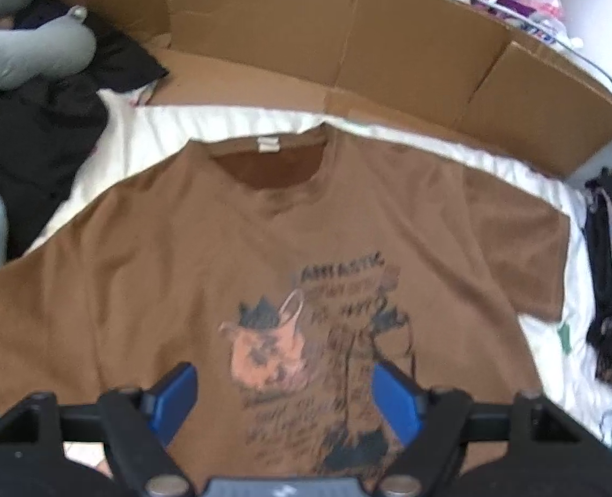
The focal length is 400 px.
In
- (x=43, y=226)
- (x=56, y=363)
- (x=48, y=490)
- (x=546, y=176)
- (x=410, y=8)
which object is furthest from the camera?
(x=546, y=176)

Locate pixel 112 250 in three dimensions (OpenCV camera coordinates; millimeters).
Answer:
(-208, 0, 389)

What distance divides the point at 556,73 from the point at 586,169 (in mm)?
210

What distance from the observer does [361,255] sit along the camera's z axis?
1.445ft

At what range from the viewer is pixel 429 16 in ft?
1.513

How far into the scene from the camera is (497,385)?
38.8cm

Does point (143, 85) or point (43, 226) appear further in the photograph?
point (143, 85)

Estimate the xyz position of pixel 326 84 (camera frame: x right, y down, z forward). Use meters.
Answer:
(0.035, -0.269, 0.608)

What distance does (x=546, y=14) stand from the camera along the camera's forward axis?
0.442 metres

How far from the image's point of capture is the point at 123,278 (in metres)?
0.382

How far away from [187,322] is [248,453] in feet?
0.470

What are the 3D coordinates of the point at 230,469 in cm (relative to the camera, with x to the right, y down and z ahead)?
(-7.0, 20.8, 32.5)

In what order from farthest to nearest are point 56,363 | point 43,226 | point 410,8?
1. point 410,8
2. point 43,226
3. point 56,363

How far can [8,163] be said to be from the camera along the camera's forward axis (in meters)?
0.351

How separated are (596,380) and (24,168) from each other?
768 mm

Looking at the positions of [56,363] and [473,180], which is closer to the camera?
[56,363]

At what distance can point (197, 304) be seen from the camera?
1.272 feet

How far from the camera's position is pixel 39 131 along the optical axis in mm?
362

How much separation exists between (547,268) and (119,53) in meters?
0.699

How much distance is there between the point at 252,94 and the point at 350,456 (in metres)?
0.508

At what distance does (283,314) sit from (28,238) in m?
0.304

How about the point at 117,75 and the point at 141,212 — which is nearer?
the point at 141,212

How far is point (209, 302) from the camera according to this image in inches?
15.38
